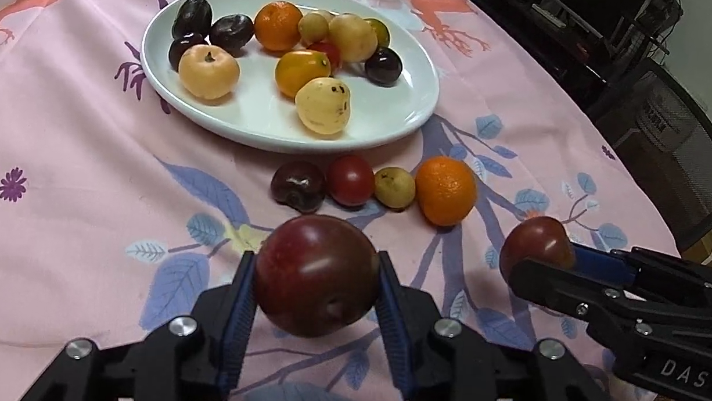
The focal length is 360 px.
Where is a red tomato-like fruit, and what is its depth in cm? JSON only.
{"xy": [351, 181], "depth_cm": 21.3}
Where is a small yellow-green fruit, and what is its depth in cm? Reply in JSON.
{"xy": [394, 188], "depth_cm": 22.1}
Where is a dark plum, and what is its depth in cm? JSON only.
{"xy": [298, 183], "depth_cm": 20.6}
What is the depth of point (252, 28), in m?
0.290
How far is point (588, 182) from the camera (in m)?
0.291
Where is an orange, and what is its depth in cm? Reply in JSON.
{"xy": [446, 190], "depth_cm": 20.6}
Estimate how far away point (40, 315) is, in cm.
13.5
